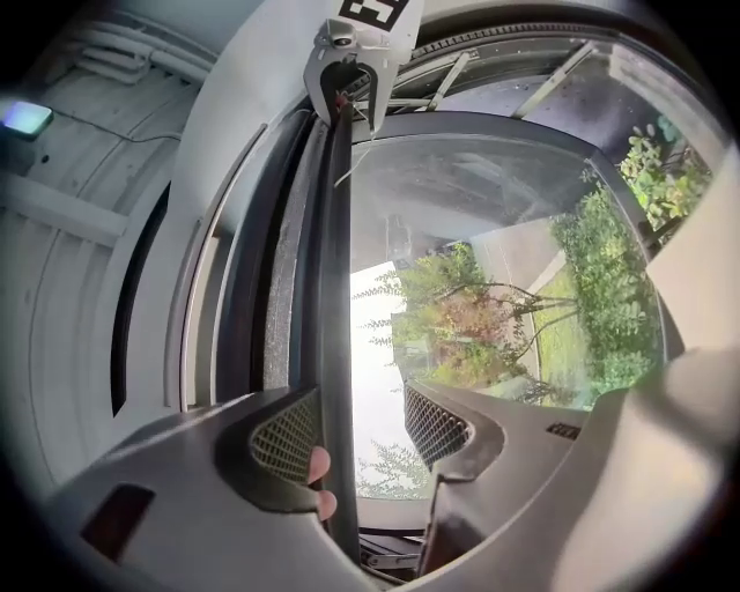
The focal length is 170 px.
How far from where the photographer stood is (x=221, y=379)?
11.3 cm

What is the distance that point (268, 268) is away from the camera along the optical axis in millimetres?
148

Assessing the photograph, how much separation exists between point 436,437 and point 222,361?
0.547ft

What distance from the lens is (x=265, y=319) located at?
0.439 feet

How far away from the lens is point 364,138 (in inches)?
11.98

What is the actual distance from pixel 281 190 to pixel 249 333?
6.47 inches

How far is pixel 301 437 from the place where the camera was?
0.268 feet

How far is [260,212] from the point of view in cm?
16.1

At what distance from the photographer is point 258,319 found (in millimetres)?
137

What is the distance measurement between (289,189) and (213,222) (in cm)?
13.6

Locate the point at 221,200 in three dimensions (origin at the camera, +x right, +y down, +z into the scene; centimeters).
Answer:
(-22.9, -15.0, 20.5)

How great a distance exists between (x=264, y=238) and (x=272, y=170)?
4.36 inches

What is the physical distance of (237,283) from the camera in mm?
138

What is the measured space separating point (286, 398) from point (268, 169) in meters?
0.259

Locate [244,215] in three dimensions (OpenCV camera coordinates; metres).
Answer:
(-0.136, -0.089, 0.159)

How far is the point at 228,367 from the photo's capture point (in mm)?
118

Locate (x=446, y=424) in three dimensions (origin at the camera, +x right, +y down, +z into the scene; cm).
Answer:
(3.9, 6.3, 7.0)
